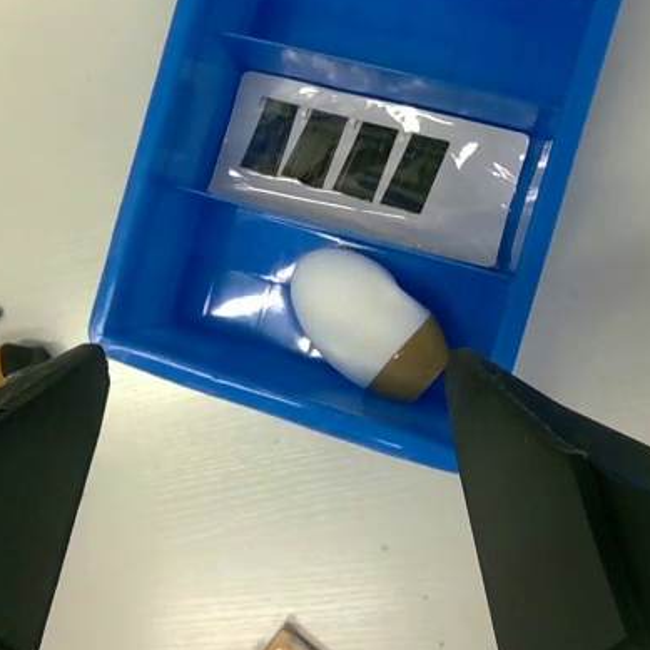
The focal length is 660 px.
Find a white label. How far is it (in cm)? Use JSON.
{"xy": [378, 167], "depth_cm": 37.4}
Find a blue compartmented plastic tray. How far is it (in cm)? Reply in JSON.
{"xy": [167, 132], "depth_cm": 32.4}
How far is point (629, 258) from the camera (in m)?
0.355
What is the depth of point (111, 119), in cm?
41.2
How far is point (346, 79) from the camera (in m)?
0.354
